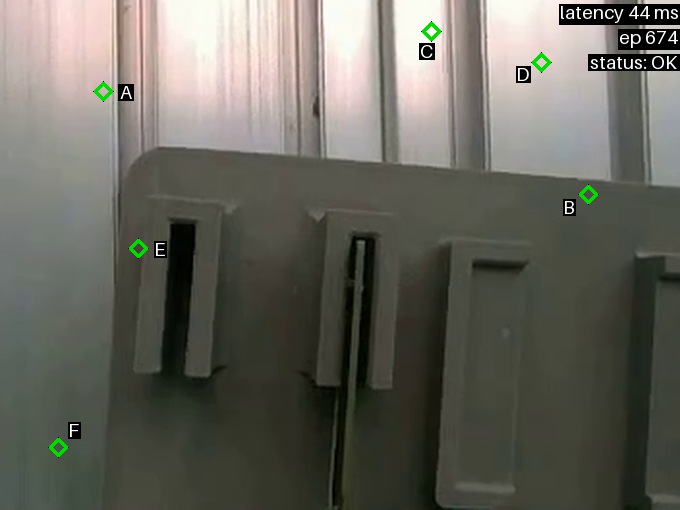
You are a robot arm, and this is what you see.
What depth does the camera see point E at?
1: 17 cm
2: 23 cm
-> 1
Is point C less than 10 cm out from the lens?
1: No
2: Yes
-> 1
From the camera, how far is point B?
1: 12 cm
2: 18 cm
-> 2
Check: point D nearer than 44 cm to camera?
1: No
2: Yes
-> 2
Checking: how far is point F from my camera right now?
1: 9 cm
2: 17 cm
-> 2
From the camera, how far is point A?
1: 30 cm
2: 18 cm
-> 2
